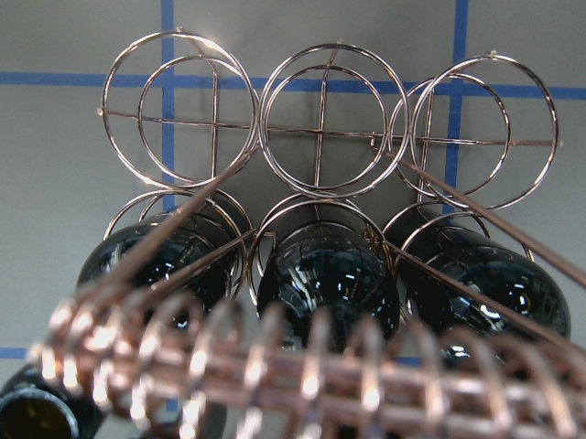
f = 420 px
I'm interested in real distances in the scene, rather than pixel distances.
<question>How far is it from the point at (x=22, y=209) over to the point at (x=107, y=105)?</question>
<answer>roughly 11.6cm</answer>
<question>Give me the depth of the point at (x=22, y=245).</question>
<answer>roughly 36.2cm</answer>
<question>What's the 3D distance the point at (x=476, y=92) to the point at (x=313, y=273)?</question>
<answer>roughly 24.4cm</answer>
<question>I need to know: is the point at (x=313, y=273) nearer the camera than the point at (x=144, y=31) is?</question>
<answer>yes</answer>
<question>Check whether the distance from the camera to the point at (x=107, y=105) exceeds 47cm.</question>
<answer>no</answer>
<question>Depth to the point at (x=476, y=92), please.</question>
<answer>roughly 34.7cm</answer>
